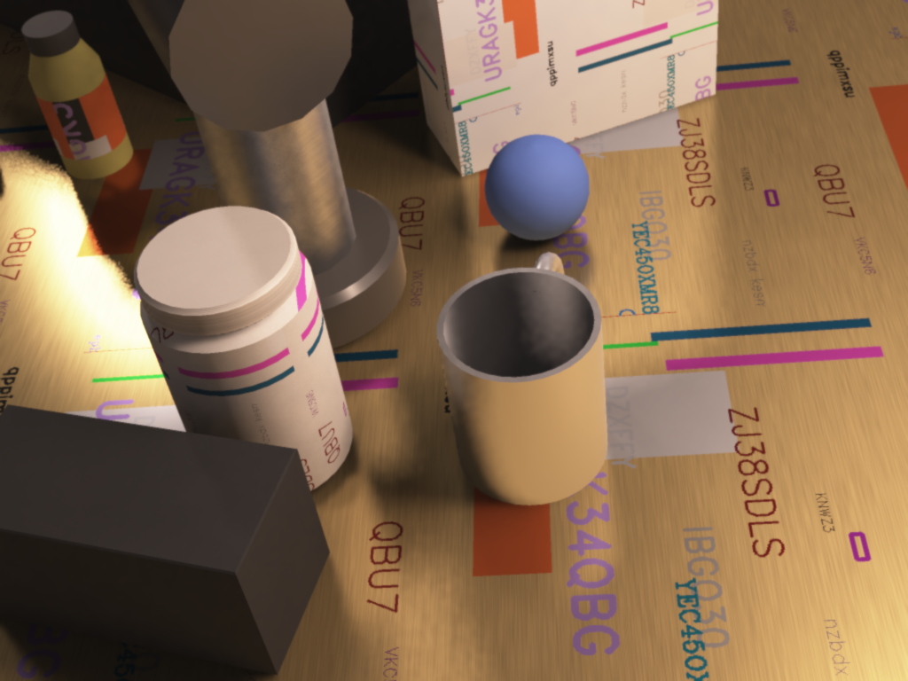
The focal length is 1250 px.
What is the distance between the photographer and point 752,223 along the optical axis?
2.222 feet

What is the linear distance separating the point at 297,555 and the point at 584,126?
34.6 cm

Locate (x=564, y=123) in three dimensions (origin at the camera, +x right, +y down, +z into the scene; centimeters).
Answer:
(6.5, -12.8, 73.8)

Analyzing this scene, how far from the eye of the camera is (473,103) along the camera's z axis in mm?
706

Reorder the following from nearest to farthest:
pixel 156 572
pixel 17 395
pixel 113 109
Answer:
pixel 156 572
pixel 17 395
pixel 113 109

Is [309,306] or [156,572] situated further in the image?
[309,306]

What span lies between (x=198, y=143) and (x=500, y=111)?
0.206 metres

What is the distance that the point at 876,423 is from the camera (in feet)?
1.865

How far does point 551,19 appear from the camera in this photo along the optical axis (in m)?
0.688

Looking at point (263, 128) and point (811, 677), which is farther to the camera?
point (263, 128)

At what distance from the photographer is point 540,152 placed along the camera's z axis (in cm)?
65.2

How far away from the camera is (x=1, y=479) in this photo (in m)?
0.509

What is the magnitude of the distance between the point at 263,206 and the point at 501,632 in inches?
9.15

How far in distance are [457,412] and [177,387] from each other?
0.120 metres

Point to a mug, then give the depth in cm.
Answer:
(532, 415), 51.7 cm

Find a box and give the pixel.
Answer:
(156, 536)

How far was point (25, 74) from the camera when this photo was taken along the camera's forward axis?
34.77 inches

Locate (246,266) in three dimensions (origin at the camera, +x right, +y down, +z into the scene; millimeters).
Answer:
(-84, -30, 506)

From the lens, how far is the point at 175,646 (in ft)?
1.705
